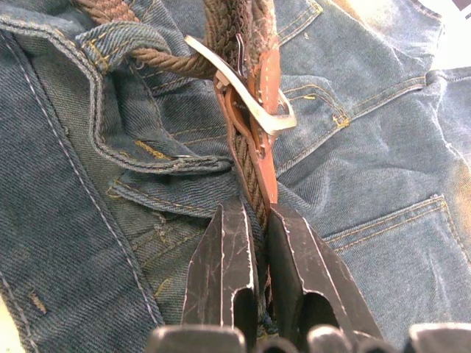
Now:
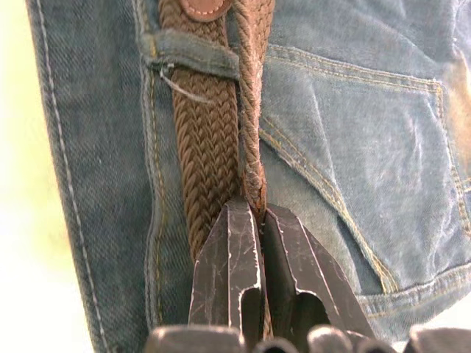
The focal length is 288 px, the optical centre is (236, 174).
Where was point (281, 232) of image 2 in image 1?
on the gripper
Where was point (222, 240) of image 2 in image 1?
on the gripper
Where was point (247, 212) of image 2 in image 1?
on the gripper
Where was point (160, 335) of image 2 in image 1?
on the gripper
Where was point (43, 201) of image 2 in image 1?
out of view
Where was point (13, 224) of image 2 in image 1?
out of view
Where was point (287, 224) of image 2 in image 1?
on the gripper
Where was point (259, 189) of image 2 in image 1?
moved
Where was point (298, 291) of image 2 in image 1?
on the gripper
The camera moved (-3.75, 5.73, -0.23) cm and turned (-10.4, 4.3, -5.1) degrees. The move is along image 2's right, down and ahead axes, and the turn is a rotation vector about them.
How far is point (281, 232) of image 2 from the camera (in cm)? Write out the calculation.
In image 1: it moves with the camera, so can't triangulate
Estimated depth ~ 7.2 cm
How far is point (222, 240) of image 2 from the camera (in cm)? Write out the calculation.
In image 1: it moves with the camera, so can't triangulate
Estimated depth ~ 6.8 cm
